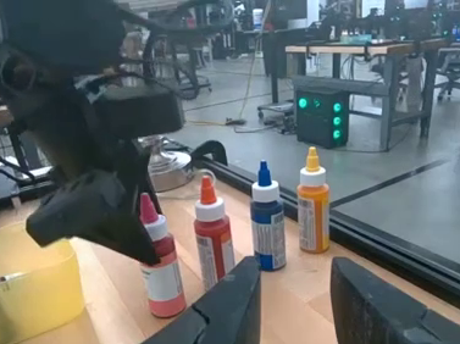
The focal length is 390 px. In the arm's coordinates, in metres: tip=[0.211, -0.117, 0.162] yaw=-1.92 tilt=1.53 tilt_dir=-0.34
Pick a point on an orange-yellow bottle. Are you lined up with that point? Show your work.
Orange-yellow bottle: at (312, 216)
Going straight down, the gripper lands: below the image
Offset right in the image ≈ 0.046 m
Offset up in the image ≈ 0.315 m
Image right, in the arm's axes = (cos(yaw), sin(yaw)) = (cos(-1.92), sin(-1.92)) = (-0.342, -0.940)
Image up, in the arm's axes = (-sin(yaw), cos(yaw)) = (0.940, -0.342)
Move = offset right × image right + offset up × image up = 0.046 × (-0.342, -0.940) + 0.315 × (0.940, -0.342) = (0.280, -0.151) m
Target = tip + move = (0.211, -0.117) + (0.280, -0.151) = (0.491, -0.268) m
Length of the move = √(0.280² + (-0.151)²) = 0.318 m
Lined up (within 0.02 m)? 0.318 ≥ 0.02, so no
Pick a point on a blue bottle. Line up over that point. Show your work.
Blue bottle: at (270, 222)
Going straight down, the gripper lands: below the image
Offset right in the image ≈ -0.002 m
Offset up in the image ≈ 0.278 m
Image right, in the arm's axes = (cos(yaw), sin(yaw)) = (cos(-1.92), sin(-1.92)) = (-0.342, -0.940)
Image up, in the arm's axes = (-sin(yaw), cos(yaw)) = (0.940, -0.342)
Move = offset right × image right + offset up × image up = -0.002 × (-0.342, -0.940) + 0.278 × (0.940, -0.342) = (0.262, -0.093) m
Target = tip + move = (0.211, -0.117) + (0.262, -0.093) = (0.473, -0.210) m
Length of the move = √(0.262² + (-0.093)²) = 0.278 m
Lined up before the move (within 0.02 m)? 0.278 ≥ 0.02, so no
